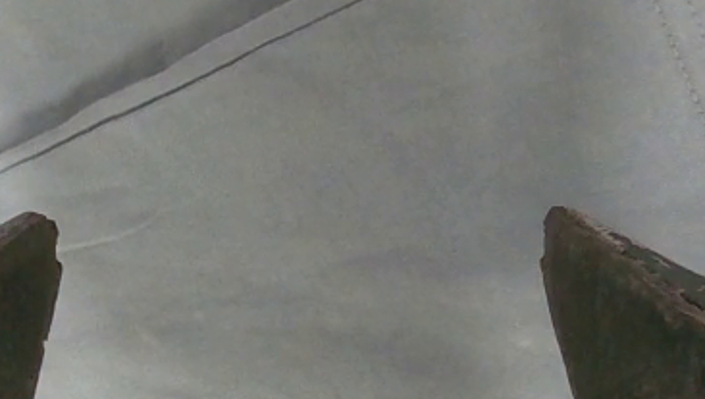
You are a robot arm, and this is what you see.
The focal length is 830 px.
Does the surface at column 418, row 342 lie farther from the camera than the surface at column 574, row 336?
yes
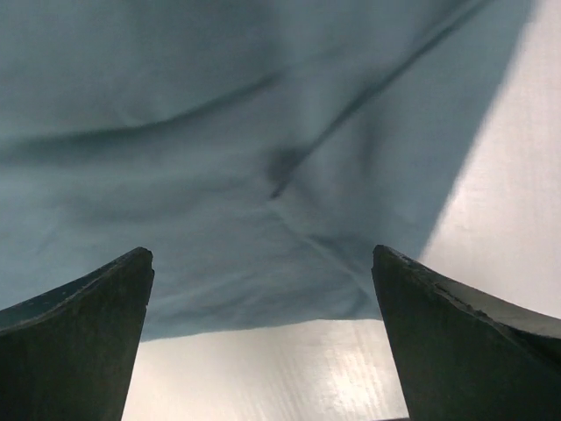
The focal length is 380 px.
Does the surface at column 427, row 331 lie farther from the camera than the surface at column 124, row 103?
no
